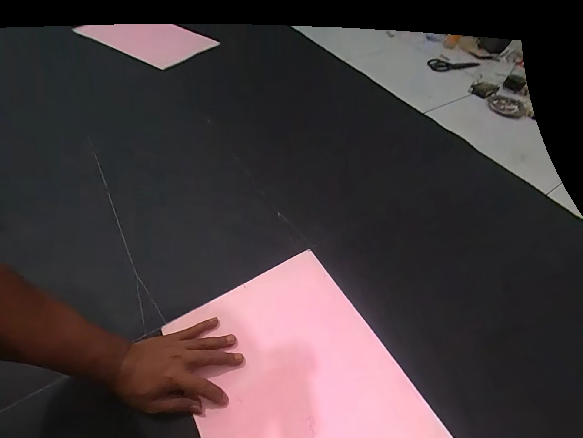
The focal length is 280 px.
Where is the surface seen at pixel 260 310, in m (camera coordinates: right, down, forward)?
(-0.053, 0.155, 0.472)

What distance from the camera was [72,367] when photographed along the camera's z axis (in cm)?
32.7

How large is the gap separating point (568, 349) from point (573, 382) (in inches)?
2.53

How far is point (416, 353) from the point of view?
0.674 m

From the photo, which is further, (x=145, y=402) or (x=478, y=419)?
(x=478, y=419)

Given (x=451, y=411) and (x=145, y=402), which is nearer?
(x=145, y=402)

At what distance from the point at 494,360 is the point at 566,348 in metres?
0.144

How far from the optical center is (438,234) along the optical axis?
2.025 ft

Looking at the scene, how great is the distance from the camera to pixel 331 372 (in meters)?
0.421

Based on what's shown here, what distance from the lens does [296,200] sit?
471 millimetres

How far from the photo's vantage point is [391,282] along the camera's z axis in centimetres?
65.1

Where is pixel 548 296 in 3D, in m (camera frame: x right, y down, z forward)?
(0.580, 0.174, 0.627)

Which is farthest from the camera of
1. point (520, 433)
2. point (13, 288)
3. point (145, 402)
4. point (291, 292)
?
point (520, 433)

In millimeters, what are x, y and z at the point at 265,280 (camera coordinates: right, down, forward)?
(-46, 111, 504)

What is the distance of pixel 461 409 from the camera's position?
631 millimetres

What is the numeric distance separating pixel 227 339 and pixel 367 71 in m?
0.984

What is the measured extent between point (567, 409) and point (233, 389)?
702 millimetres

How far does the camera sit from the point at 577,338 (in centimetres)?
60.6

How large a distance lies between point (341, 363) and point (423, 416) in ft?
0.403

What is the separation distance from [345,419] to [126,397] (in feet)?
0.951

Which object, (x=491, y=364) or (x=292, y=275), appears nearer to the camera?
(x=292, y=275)

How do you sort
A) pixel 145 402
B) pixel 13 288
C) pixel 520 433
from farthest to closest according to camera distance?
pixel 520 433 > pixel 145 402 > pixel 13 288

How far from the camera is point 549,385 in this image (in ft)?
1.976
